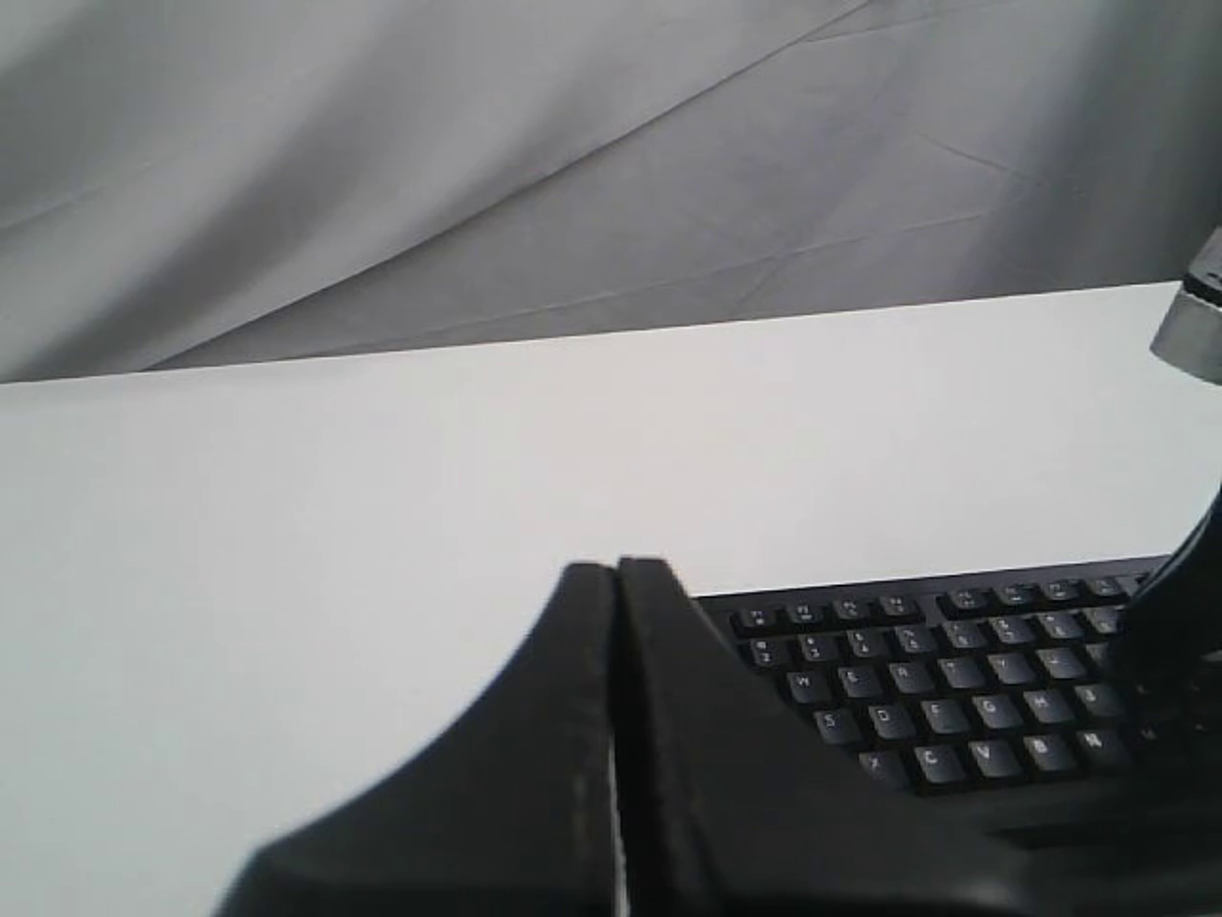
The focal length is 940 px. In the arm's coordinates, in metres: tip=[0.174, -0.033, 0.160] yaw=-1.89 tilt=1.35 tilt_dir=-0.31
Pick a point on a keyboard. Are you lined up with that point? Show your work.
Keyboard: at (953, 667)
Where the gripper would land if lowered straight down: below the image
Gap right in the image: about 0.120 m
Gap up in the image: about 0.157 m
Image right, in the arm's axes = (cos(yaw), sin(yaw)) = (cos(-1.89), sin(-1.89)) = (-0.314, -0.949)
Image up, in the arm's axes = (-sin(yaw), cos(yaw)) = (0.949, -0.314)
Move = gap right * image right + gap up * image up = 0.120 * (-0.314, -0.949) + 0.157 * (0.949, -0.314) = (0.111, -0.163) m
New position = tip + move = (0.174, -0.033) + (0.111, -0.163) = (0.285, -0.196) m
Distance to move = sqrt(0.111^2 + (-0.163)^2) = 0.197 m
Lined up (within 0.02 m)? 0.197 >= 0.02, so no
